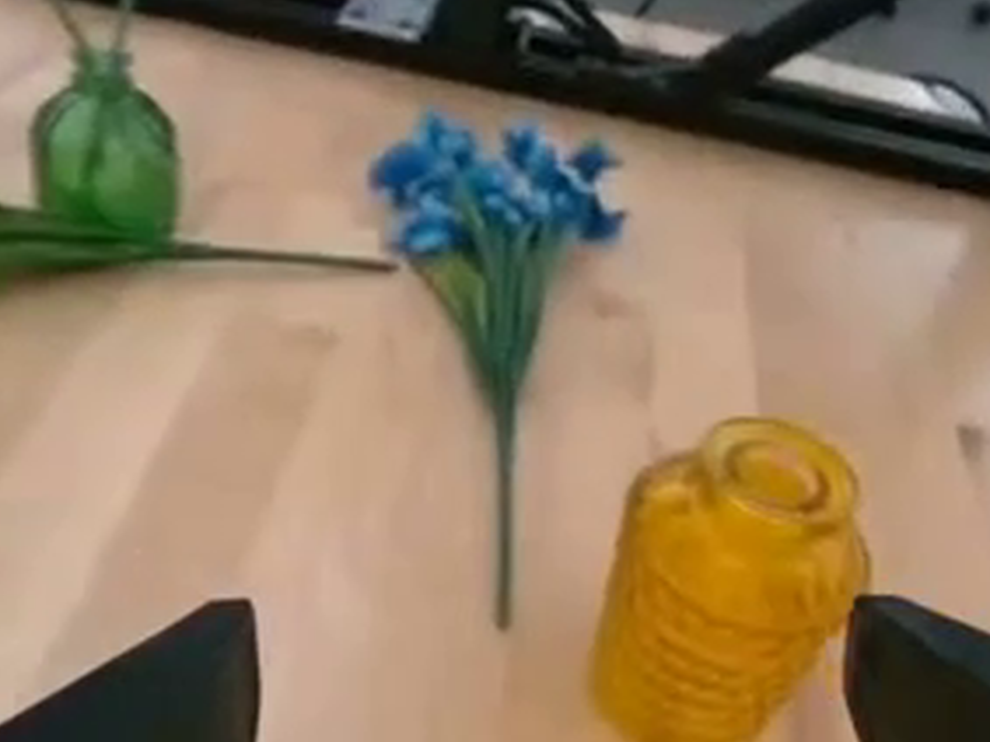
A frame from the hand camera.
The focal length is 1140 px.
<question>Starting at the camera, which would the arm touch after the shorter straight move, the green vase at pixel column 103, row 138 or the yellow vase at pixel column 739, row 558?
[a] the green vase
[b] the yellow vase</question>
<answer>[b]</answer>
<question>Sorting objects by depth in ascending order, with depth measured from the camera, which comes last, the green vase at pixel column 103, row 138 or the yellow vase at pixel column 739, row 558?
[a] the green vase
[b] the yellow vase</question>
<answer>[a]</answer>
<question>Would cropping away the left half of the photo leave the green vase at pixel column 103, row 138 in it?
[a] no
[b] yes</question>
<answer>[a]</answer>
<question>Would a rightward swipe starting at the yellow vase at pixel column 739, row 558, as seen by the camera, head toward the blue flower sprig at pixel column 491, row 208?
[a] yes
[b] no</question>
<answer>[b]</answer>
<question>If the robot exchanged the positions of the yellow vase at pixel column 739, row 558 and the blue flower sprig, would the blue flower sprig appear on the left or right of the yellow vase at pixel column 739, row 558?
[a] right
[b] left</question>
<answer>[a]</answer>
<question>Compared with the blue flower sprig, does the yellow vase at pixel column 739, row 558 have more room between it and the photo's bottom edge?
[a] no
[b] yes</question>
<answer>[a]</answer>
